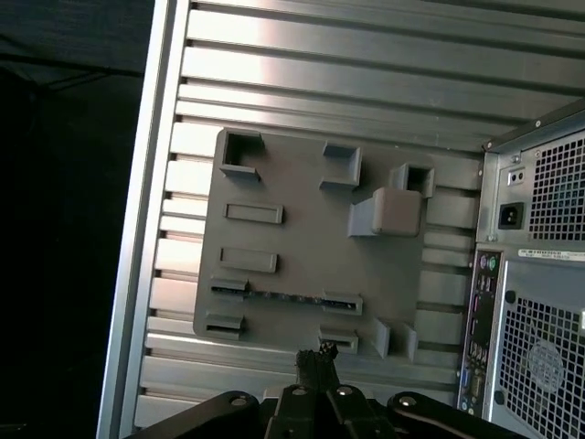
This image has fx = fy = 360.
**Question:** How far off is the surface at (66, 70) from whoever took this picture (centimeters)? No need to be exact. Use a full sentence.
**Answer:** The surface at (66, 70) lies at roughly 118 cm from the camera.

**Question:** How far off is the surface at (347, 48) from whoever took this picture (centimeters)? No need to be exact. Use a full sentence.
**Answer:** The surface at (347, 48) lies at roughly 37 cm from the camera.

**Question:** How far off is the surface at (97, 393) from whoever took this picture (centimeters)? No need to be exact. Use a full sentence.
**Answer:** The surface at (97, 393) lies at roughly 119 cm from the camera.

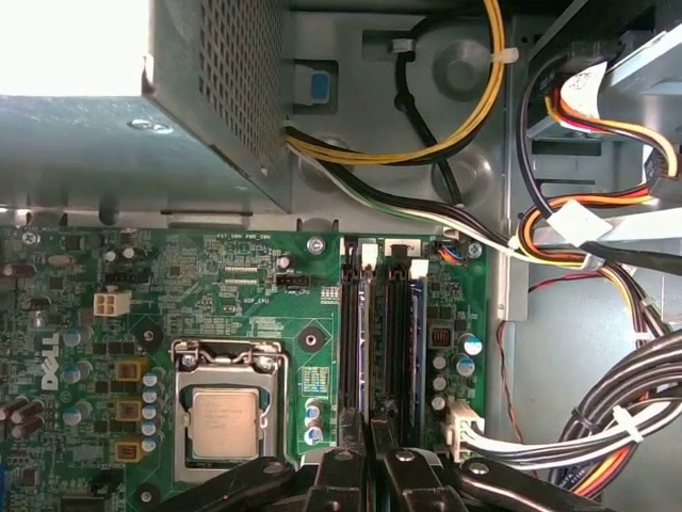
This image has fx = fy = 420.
**Question:** How far off is the surface at (17, 165) from whoever took this picture (centimeters)? No need to be exact. Use a full sentence.
**Answer:** The surface at (17, 165) lies at roughly 10 cm from the camera.

**Question:** How far off is the surface at (424, 159) from whoever took this picture (centimeters)? No need to be exact. Use a full sentence.
**Answer:** The surface at (424, 159) lies at roughly 17 cm from the camera.

**Question:** How far off is the surface at (502, 477) from whoever took this picture (centimeters)? No need to be exact. Use a full sentence.
**Answer:** The surface at (502, 477) lies at roughly 9 cm from the camera.

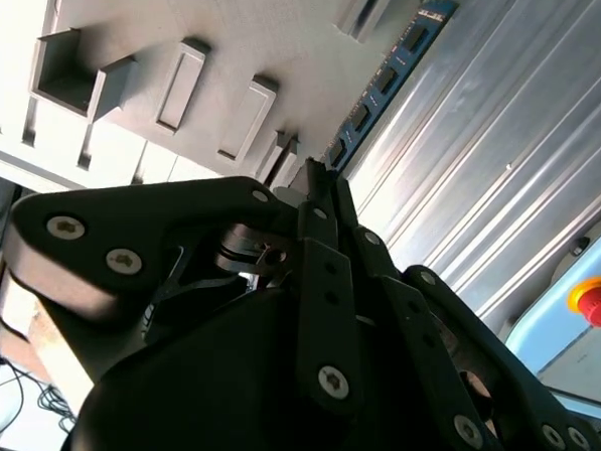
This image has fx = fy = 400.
**Question:** How far off is the surface at (98, 19) from whoever took this picture (centimeters)? No need to be exact. Use a full sentence.
**Answer:** The surface at (98, 19) lies at roughly 23 cm from the camera.

**Question:** How far off is the surface at (540, 28) from whoever took this picture (centimeters)? No need to be exact. Use a full sentence.
**Answer:** The surface at (540, 28) lies at roughly 24 cm from the camera.

**Question:** How far off is the surface at (80, 298) from whoever took this picture (centimeters)? No need to be exact. Use a full sentence.
**Answer:** The surface at (80, 298) lies at roughly 7 cm from the camera.

